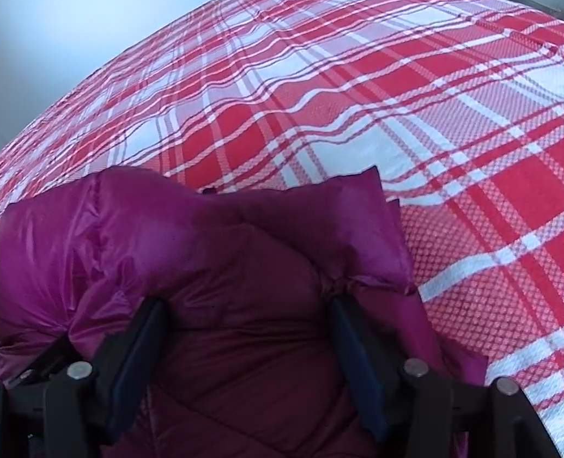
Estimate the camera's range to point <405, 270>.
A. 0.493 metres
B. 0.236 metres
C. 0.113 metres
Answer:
C.
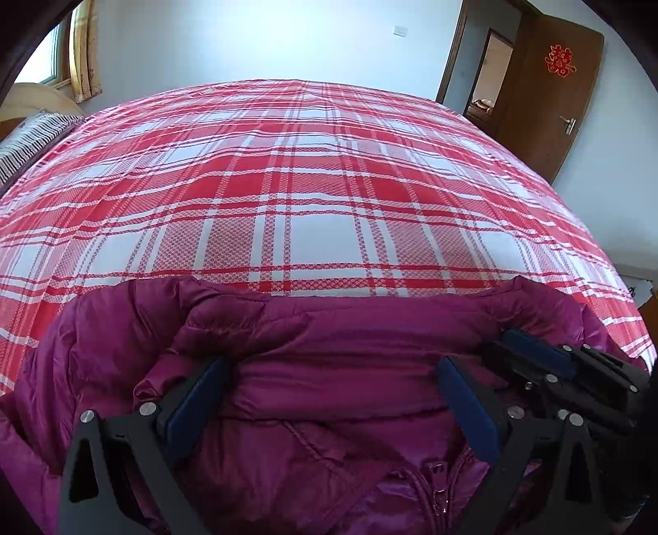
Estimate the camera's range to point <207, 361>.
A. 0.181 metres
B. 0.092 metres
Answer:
B.
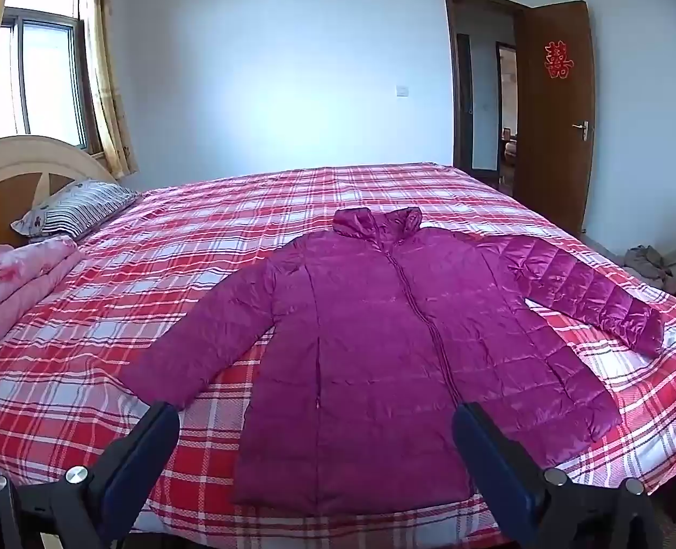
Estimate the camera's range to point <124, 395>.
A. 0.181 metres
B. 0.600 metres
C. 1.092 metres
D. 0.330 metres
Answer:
D.
